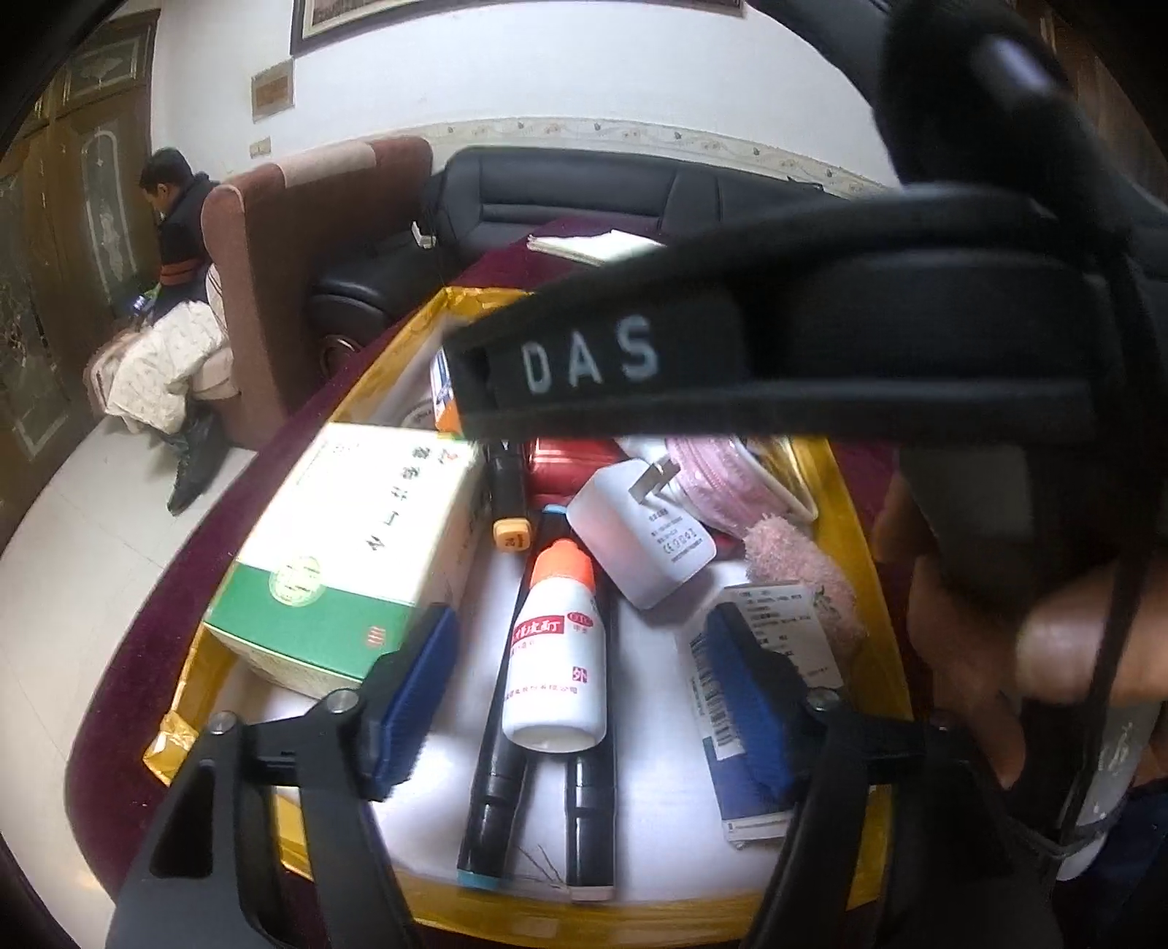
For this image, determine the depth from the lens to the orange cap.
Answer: Estimated at 5.6 in.
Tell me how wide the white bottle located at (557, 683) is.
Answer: 1.0 in wide.
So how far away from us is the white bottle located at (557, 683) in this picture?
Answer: Around 4.0 in.
